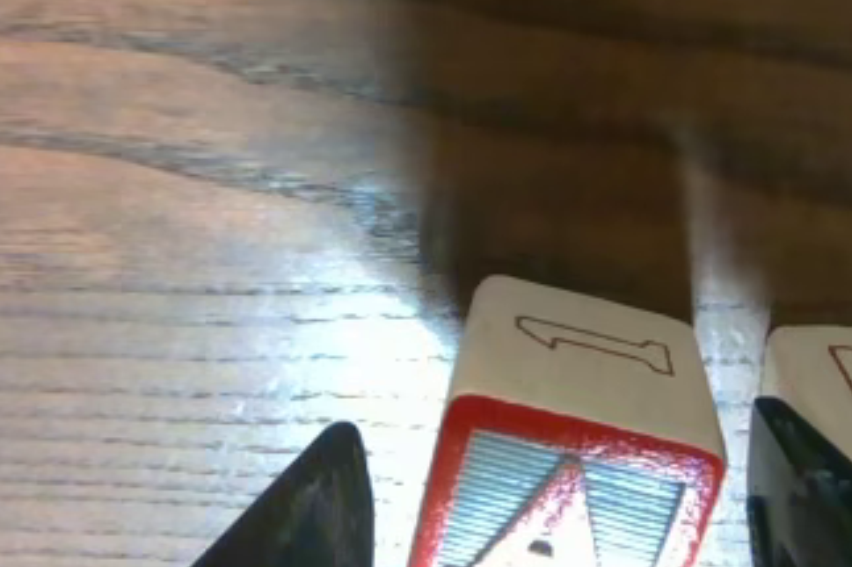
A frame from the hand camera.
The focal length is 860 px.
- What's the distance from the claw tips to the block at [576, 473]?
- 0.4 in
